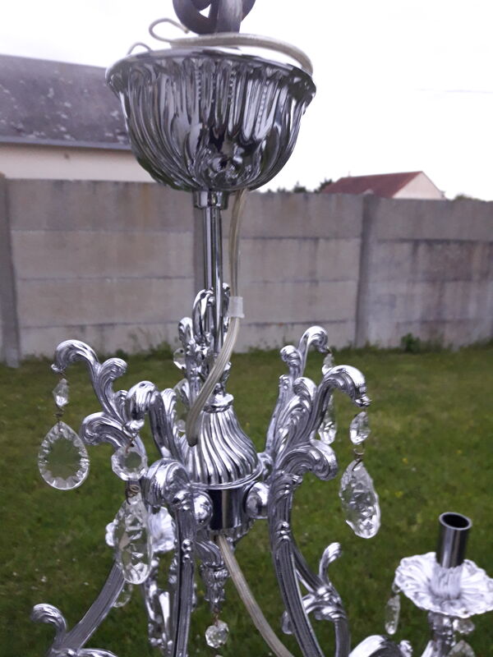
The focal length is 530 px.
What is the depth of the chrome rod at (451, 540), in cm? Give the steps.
Endpoints: (455, 512), (450, 568)
Actual span ≈ 4.8 cm
Span in the image = √((455 - 450)² + (568 - 512)²) = 56 px
Distance from the camera = focal length · actual span / span in the image = 530 · 4.8 / 56 = 45.4 cm
